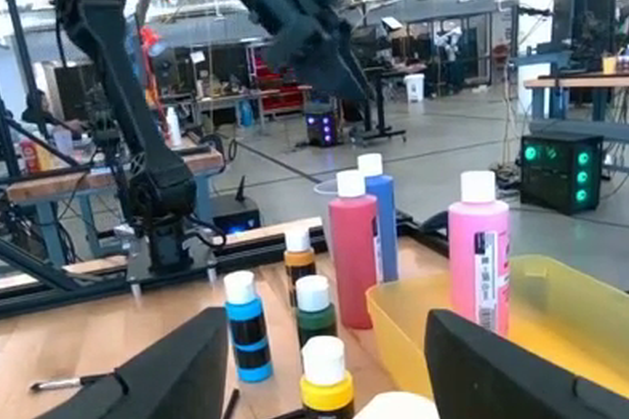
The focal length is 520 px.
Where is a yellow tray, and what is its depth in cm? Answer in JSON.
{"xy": [604, 335], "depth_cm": 43.7}
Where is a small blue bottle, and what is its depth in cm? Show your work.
Position in the image: (248, 339)
Edges: (237, 271), (256, 382)
Size in the image = √((256 - 237)² + (382 - 271)²) = 113 px
Physical size ≈ 10.5 cm
Depth = focal length · physical size / size in the image = 520 · 10.5 / 113 = 48.3 cm
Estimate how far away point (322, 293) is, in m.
0.427
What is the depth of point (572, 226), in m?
3.136
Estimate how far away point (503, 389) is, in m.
0.076
